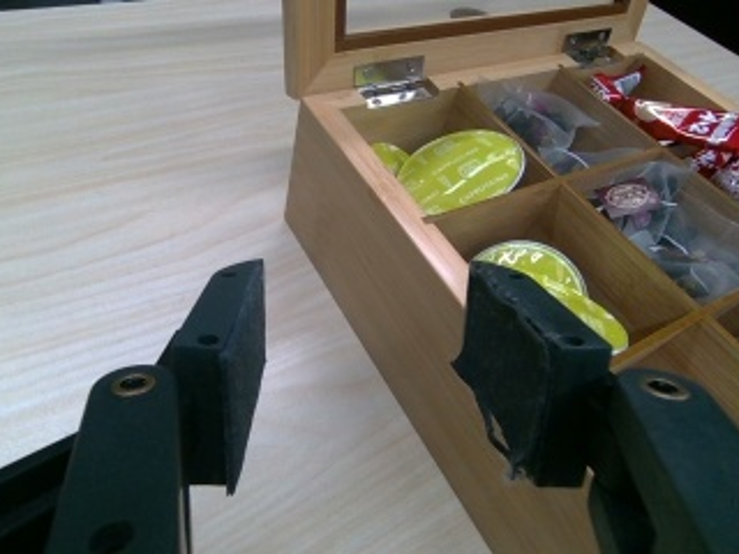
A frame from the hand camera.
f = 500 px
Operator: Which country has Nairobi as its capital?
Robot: Kenya
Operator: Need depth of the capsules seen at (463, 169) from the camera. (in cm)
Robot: 21.2 cm.
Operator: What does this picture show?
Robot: A black two-fingered gripper is next to an open wooden box on a pale wood-grain table, with green-lidded capsules, clear bags and red packets in the box's compartments.
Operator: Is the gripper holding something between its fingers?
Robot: No, it's empty.
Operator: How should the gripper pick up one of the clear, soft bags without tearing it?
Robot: Pinch it gently and lift slowly.
